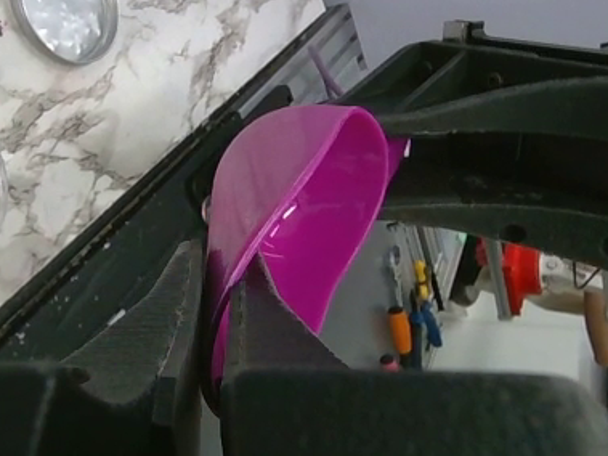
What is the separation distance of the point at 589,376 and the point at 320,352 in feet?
9.544

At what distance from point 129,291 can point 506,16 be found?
0.537 meters

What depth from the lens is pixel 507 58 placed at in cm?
24.1

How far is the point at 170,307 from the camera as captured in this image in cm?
10.2

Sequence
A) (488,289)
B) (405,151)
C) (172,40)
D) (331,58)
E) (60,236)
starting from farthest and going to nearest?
(488,289), (331,58), (172,40), (60,236), (405,151)

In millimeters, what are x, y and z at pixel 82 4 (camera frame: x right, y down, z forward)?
(-153, -154, 411)

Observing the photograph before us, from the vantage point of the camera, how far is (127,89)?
0.454m

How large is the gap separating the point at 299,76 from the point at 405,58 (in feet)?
1.452

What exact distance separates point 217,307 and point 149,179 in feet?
1.248

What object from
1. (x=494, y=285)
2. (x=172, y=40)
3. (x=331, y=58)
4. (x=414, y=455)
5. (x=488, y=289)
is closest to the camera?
(x=414, y=455)

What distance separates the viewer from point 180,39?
50.8 centimetres

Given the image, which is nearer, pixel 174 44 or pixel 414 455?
pixel 414 455

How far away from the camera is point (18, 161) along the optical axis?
369mm

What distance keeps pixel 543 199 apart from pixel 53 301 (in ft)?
0.985

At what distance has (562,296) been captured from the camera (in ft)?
5.002

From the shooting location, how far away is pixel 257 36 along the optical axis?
0.616 meters

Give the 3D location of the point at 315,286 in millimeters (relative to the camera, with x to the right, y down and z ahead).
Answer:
(3, 18, 197)

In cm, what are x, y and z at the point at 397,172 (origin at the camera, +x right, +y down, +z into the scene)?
(3.6, -2.2, 25.2)

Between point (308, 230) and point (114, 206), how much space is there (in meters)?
0.273

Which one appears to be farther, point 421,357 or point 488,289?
point 488,289

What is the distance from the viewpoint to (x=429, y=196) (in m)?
0.235

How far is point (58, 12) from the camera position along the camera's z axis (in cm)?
39.4

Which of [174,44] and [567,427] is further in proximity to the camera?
[174,44]
